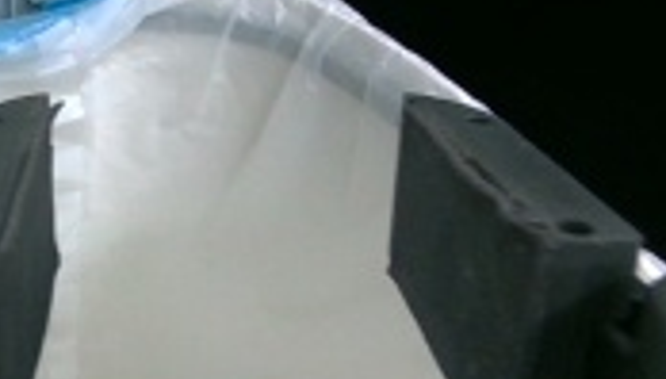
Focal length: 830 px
Question: How far is the point at <269, 13> from the point at <384, 178>, in centimetres? Just the number.
Answer: 5.9

Question: How far is the point at <296, 269> from the point at <44, 74>, in centimetres? Just the number.
Answer: 10.9

Question: How far is the point at <59, 105> from the point at <621, 112>, in centimetres? Just the number.
Answer: 51.4

Question: what is distance of the point at <384, 178> to the camera
In centimetres, please. Just the number.
Answer: 24.5

Question: i need the depth for the point at <296, 269>
In centimetres, please. Just the number.
Answer: 28.1

Question: How much greater is the camera distance to the point at <488, 5> than to the point at <269, 13>, in centimetres? Just the number.
Answer: 41.8

Question: 200 cm: is the point at <621, 112> farther than that from the camera?
Answer: No.

Question: What's the camera depth reading for the point at <44, 74>, in centimetres? Just the number.
Answer: 21.5

